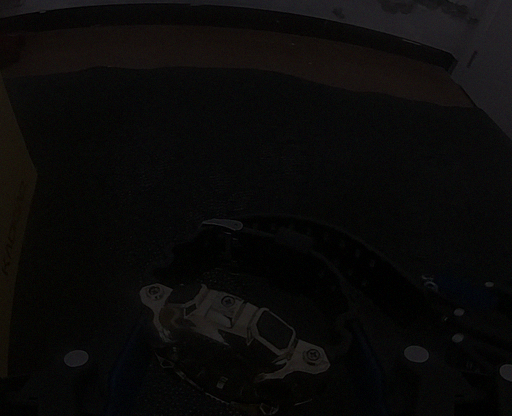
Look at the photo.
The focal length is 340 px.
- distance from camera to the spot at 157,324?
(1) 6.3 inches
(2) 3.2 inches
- 2
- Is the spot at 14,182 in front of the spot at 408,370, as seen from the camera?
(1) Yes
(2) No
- 2
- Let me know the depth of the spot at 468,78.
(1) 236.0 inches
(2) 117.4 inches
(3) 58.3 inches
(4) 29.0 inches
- 3
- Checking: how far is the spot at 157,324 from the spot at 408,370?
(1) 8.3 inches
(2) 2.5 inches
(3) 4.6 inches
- 2
